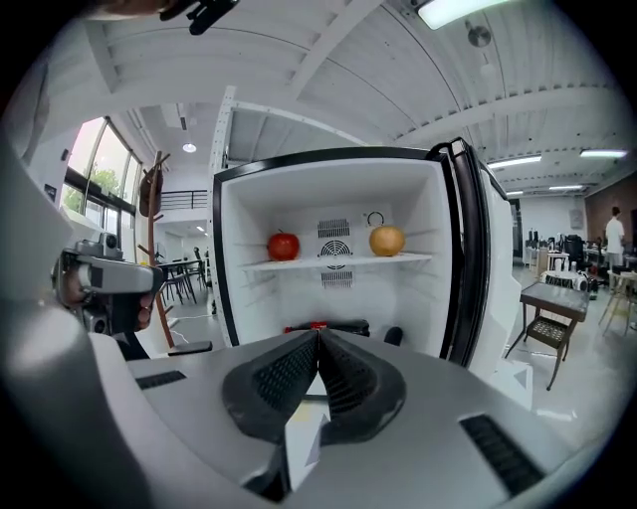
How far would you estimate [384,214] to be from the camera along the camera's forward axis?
394mm

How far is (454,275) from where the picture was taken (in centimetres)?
19.5

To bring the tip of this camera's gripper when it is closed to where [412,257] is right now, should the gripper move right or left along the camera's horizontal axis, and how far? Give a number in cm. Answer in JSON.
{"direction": "right", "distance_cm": 16.9}

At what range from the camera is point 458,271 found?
0.621 ft

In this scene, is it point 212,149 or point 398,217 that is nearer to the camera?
point 398,217

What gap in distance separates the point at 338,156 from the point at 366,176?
0.215 ft

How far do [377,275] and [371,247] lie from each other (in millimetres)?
166

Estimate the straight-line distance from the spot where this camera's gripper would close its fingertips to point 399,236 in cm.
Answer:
22.5

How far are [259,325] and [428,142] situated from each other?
11.249 ft

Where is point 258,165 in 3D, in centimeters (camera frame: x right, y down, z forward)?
(-10.1, -14.6, 21.6)

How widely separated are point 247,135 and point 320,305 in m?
1.069

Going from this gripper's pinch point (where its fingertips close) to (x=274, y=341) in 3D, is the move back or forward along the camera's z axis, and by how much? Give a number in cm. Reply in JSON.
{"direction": "back", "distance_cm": 2.0}

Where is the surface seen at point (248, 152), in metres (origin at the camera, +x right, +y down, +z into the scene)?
(-0.535, -0.765, 0.940)

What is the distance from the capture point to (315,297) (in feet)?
1.424

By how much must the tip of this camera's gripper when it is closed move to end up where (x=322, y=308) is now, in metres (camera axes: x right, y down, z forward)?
(0.017, 0.109, 0.327)

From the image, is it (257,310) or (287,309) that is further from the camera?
(287,309)

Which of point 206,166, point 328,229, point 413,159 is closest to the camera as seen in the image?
point 413,159

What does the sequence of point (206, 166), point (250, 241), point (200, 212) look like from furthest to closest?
point (200, 212) → point (206, 166) → point (250, 241)

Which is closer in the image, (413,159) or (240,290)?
(413,159)

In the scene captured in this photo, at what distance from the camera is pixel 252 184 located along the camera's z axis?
237mm

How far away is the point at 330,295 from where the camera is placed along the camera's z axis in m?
0.430

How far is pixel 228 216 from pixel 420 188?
35.8cm

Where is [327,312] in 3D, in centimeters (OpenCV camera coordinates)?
(2.5, 17.5, 43.3)

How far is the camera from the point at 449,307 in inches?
7.85

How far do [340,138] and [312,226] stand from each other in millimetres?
861

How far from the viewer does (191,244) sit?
14.190 feet

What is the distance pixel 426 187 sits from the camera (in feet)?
0.740
